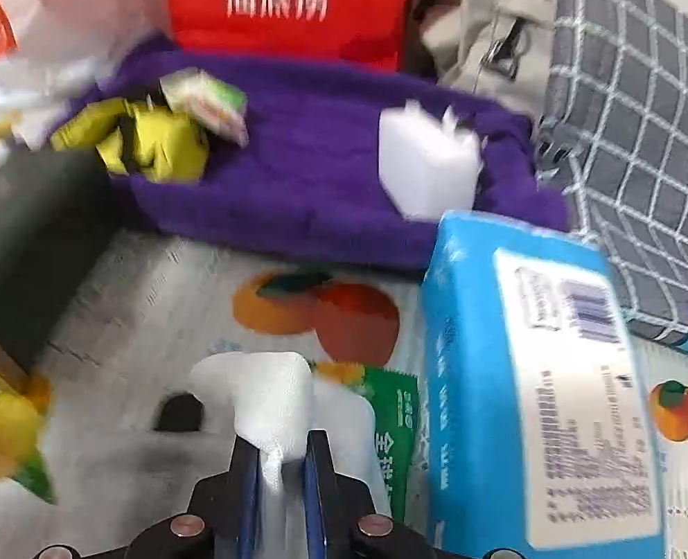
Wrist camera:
Query: Checking: how far is the point at <638, 379> from my camera right now in cm? No need to be exact. Spell it out.
Result: Fourteen centimetres
Query: Tell me the distance between the camera and the point at <607, 557>. Report lengths in cm. No need to be exact. Spell it out.
Result: Nine centimetres
Query: Which one's nearer, the point at <469, 253> or the point at <81, 280>?
Result: The point at <469, 253>
Query: Is the point at <411, 80> or the point at <565, 298> the nearer one?
Result: The point at <565, 298>
